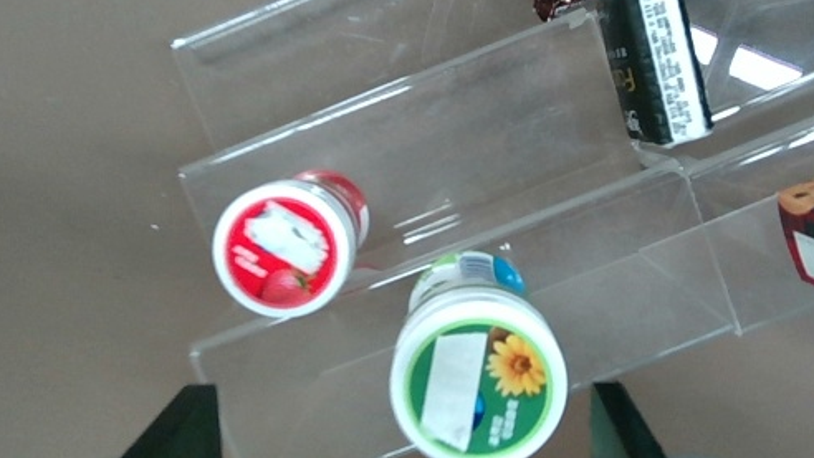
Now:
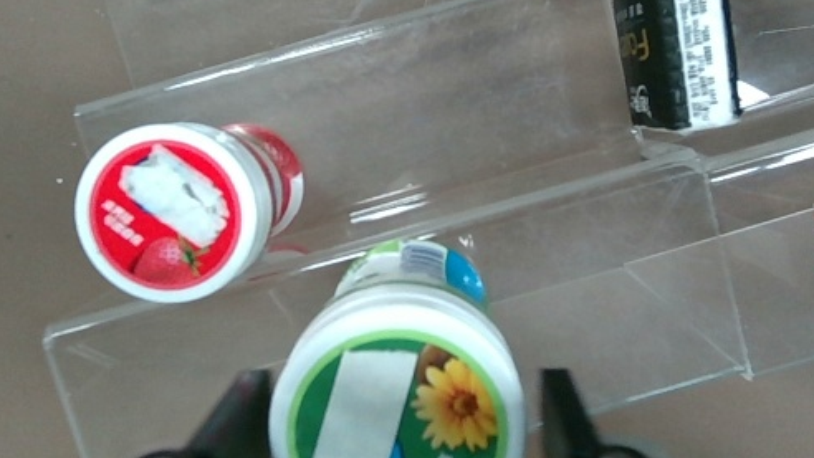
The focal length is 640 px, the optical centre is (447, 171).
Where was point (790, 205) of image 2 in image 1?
[760, 194]
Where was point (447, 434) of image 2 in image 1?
[512, 385]
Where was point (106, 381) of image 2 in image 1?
[241, 382]
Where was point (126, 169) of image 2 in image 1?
[248, 221]
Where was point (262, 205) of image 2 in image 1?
[350, 237]
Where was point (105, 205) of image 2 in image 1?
[235, 250]
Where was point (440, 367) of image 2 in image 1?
[503, 341]
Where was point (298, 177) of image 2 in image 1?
[364, 209]
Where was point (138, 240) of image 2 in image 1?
[263, 273]
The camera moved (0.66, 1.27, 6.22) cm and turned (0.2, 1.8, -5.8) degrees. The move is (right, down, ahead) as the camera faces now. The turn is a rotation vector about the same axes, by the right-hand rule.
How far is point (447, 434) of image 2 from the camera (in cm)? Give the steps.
Match in image 1: (512, 385)
Lens distortion: small
With the camera's turn undone = (512, 385) rotated by (-0.2, -1.8, 5.8) degrees = (470, 391)
Shift in y = 391 − 434 = -43 px
Pixels from centre = 391 − 171 = 220 px
Depth = (focal length × move down − pixels from centre × move ahead) / shift = (640 × 1.27 − 220 × 6.22) / (-43) = (812.8 − 1368.4) / (-43) = -555.6 / (-43) = 12.9 cm
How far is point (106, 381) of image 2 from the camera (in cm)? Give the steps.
Match in image 1: (241, 382)
Lens distortion: small
With the camera's turn undone = (241, 382) rotated by (-0.2, -1.8, 5.8) degrees = (198, 364)
Shift in x = 198 − 106 = 92 px
Pixels from centre = 198 − 447 = -249 px
Depth = (focal length × move right − pixels from centre × move ahead) / shift = (640 × 0.66 − (-249) × 6.22) / 92 = (422.4 − (-1548.78)) / 92 = 1971.18 / 92 = 21.4 cm
